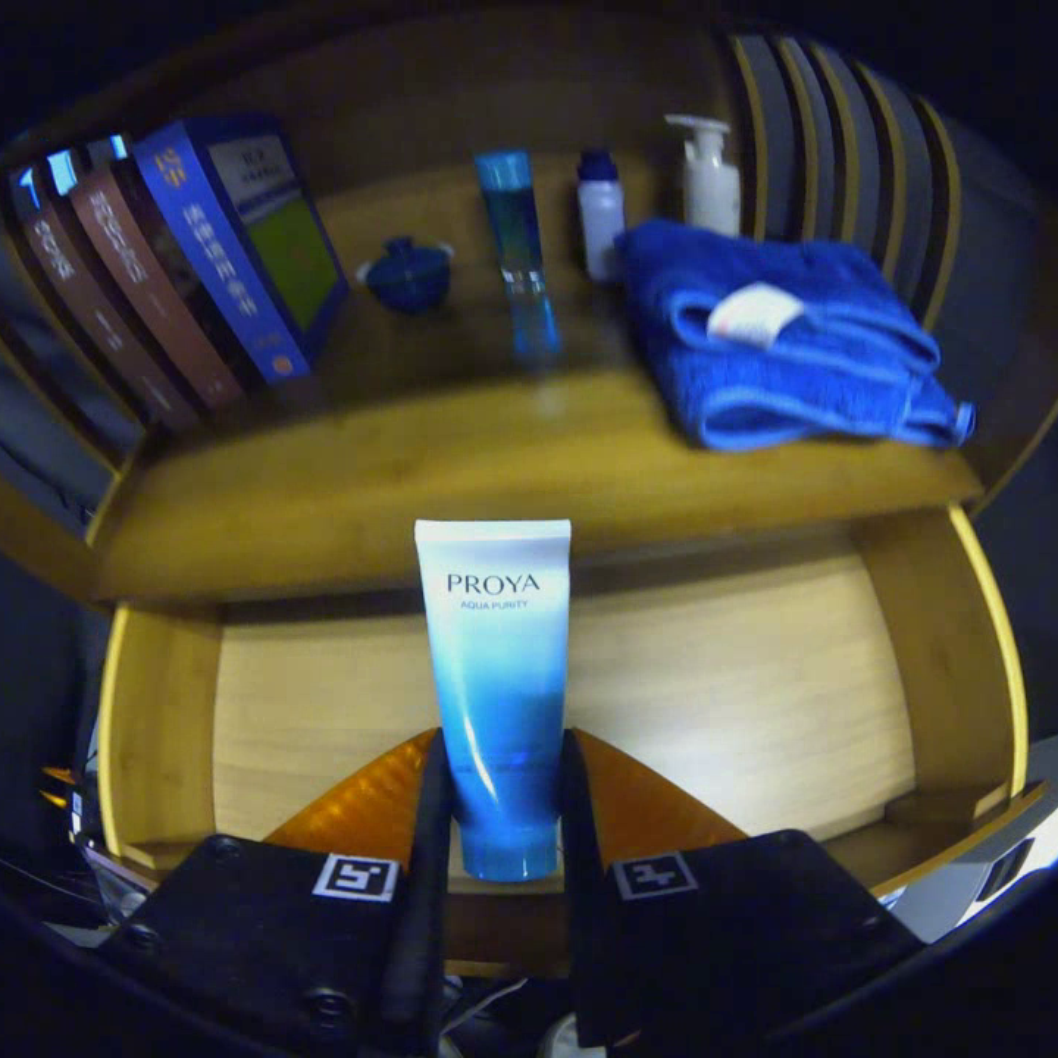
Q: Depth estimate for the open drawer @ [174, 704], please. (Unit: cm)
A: About 25.0 centimeters.
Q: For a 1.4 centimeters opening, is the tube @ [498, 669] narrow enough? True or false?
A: False.
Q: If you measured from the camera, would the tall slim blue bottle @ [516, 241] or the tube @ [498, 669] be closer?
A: The tube.
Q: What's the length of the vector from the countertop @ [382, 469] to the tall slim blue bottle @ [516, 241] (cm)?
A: About 23.2 centimeters.
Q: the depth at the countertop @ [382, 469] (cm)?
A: About 23.9 centimeters.
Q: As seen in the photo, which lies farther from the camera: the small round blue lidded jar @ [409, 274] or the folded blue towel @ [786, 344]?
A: The small round blue lidded jar.
